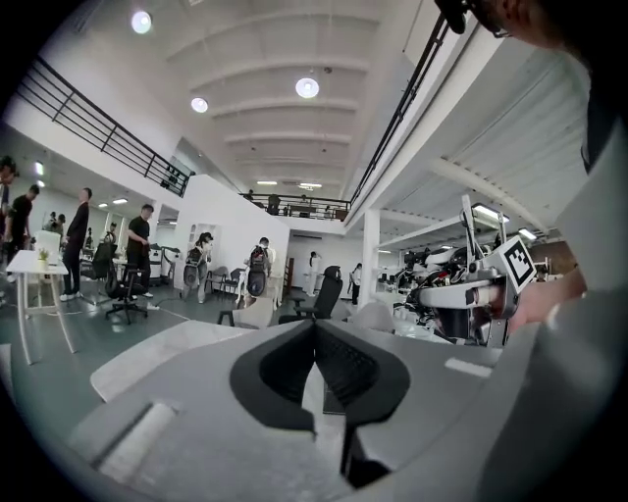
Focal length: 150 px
distance camera to the spot at x=204, y=160: 4.77 m
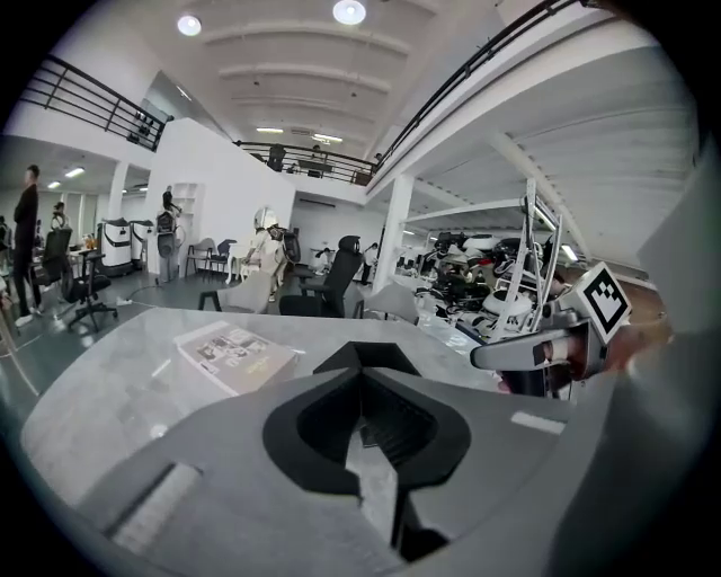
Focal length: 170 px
distance camera to the spot at x=490, y=267: 0.98 m
